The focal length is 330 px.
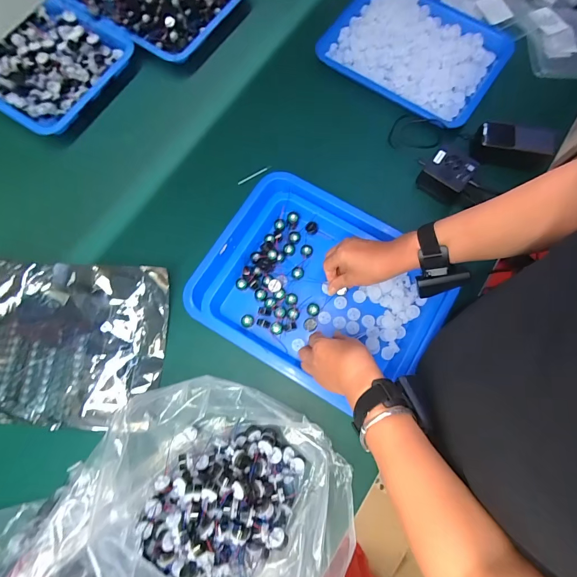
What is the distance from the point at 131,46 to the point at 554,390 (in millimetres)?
846

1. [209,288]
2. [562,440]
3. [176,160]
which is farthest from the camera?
[176,160]

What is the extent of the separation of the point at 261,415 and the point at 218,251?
0.274 metres

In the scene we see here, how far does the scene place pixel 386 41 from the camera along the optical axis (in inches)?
25.82

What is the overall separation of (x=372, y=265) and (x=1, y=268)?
1.976ft

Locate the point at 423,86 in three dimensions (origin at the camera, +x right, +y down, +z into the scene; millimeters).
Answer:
(259, -384, 638)

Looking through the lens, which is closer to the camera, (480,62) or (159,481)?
(159,481)

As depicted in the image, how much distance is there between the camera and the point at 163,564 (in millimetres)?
408

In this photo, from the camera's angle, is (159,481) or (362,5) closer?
(159,481)

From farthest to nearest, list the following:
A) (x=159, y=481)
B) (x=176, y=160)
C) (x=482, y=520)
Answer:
(x=176, y=160) → (x=159, y=481) → (x=482, y=520)

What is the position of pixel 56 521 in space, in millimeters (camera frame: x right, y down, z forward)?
(-285, 287, 413)

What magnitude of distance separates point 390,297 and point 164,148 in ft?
1.862

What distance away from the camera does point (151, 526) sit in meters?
0.428

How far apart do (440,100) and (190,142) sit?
52.0cm

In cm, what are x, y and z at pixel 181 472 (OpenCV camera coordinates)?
(-14.6, 25.4, 45.8)

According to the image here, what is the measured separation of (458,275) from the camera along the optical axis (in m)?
0.440

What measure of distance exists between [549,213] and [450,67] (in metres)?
0.471

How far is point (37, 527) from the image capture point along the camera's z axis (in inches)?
16.83

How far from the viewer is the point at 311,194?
59.6 cm

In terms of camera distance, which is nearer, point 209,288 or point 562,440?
point 562,440

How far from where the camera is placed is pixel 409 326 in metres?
0.539

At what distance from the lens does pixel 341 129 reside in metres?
0.681

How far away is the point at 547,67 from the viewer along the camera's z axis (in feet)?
2.196
